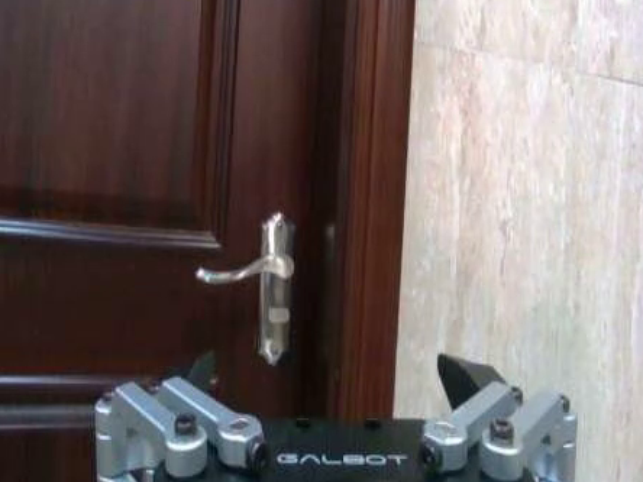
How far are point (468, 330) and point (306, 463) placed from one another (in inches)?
18.83

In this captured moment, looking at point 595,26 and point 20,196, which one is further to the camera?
point 595,26

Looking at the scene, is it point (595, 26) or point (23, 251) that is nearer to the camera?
point (23, 251)

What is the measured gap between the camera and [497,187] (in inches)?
22.42

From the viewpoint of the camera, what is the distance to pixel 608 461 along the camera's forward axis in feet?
2.065

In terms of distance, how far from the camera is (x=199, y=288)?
566 millimetres

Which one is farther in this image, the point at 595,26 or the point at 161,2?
the point at 595,26

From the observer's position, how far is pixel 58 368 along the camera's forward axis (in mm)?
527

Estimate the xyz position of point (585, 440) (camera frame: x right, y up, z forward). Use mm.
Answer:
(339, -191, 624)

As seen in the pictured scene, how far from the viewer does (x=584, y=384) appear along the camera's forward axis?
614mm

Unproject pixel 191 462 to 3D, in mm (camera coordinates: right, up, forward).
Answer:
(-33, -43, 123)

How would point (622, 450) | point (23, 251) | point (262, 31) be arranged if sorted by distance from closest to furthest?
point (23, 251) → point (262, 31) → point (622, 450)

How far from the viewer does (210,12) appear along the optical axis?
563 mm

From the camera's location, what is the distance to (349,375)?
1.677 feet

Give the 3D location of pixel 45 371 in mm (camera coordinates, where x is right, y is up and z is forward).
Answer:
(-310, -110, 523)

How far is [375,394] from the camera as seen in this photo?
0.513m

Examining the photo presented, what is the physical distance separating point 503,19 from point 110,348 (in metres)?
0.549

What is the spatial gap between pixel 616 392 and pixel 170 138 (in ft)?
2.022

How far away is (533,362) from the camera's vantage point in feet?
1.941

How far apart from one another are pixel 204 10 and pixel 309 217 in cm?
23.1

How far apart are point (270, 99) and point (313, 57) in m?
0.071

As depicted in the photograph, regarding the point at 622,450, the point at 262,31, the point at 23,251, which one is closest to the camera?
the point at 23,251

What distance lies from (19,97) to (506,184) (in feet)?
1.868
